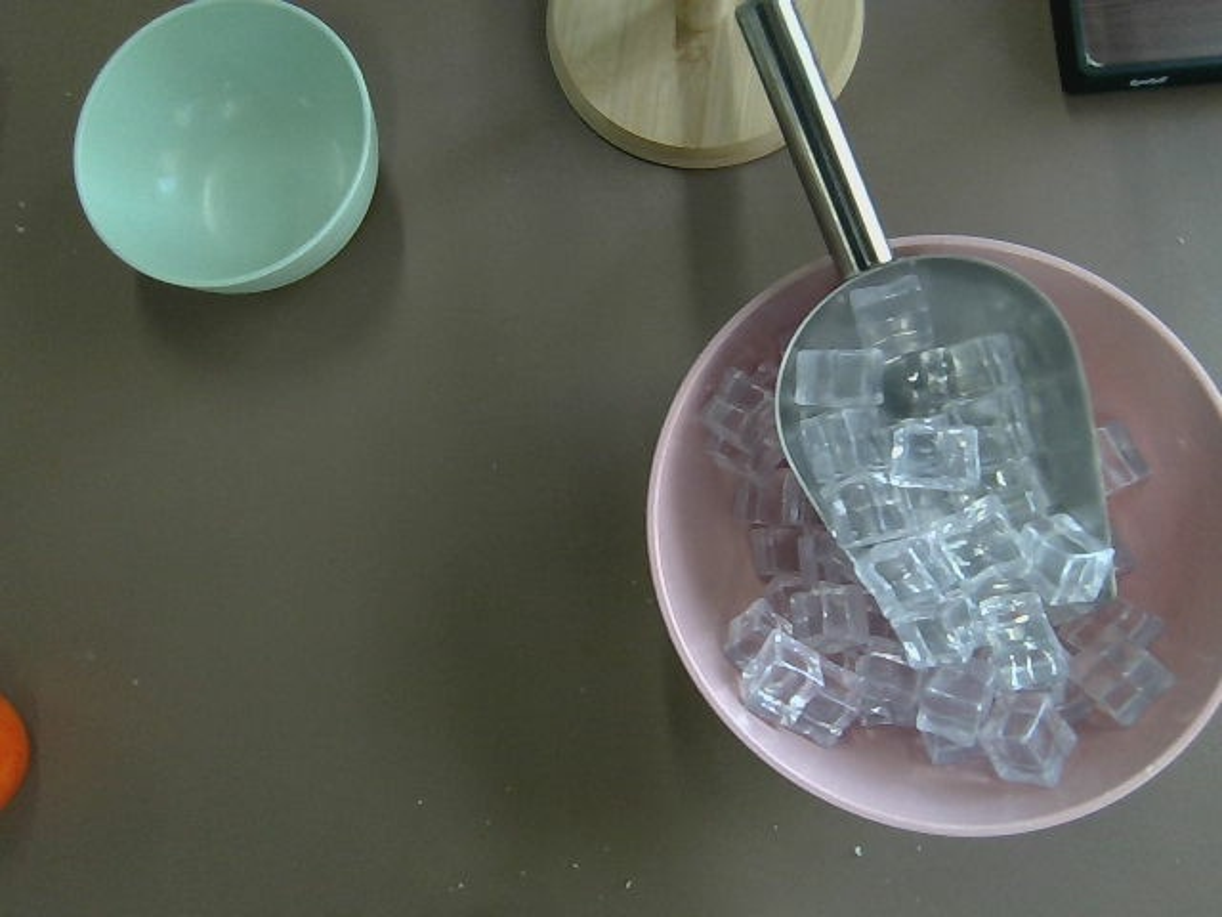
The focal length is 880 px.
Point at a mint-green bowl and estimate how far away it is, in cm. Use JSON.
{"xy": [226, 151], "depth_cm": 42.2}
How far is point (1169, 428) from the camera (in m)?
0.311
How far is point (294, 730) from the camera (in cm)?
39.9
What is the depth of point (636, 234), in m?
0.417
